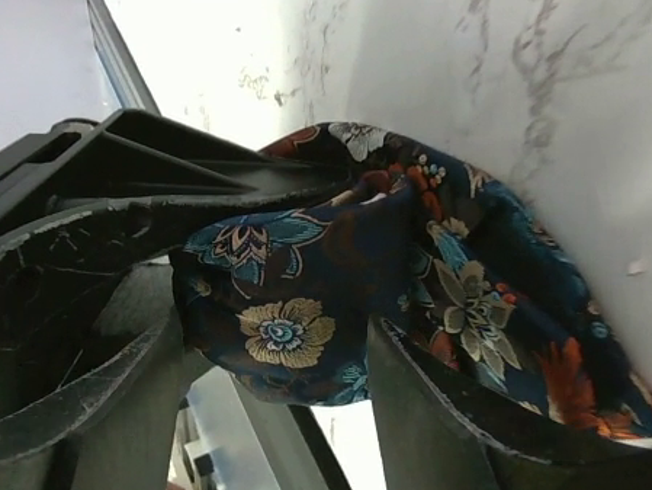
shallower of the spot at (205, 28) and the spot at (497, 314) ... the spot at (497, 314)
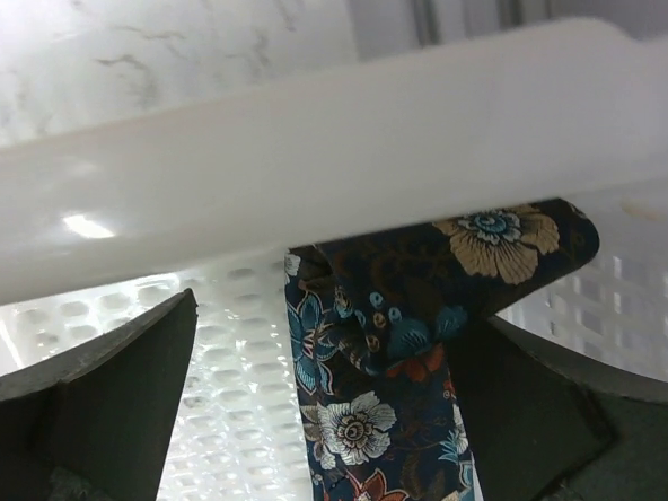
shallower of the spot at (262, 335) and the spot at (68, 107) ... the spot at (68, 107)
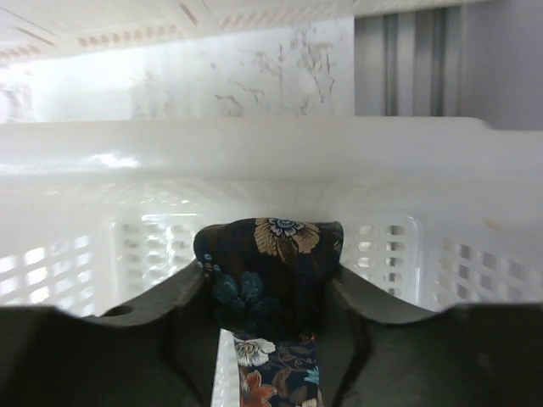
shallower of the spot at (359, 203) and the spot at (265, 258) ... the spot at (265, 258)
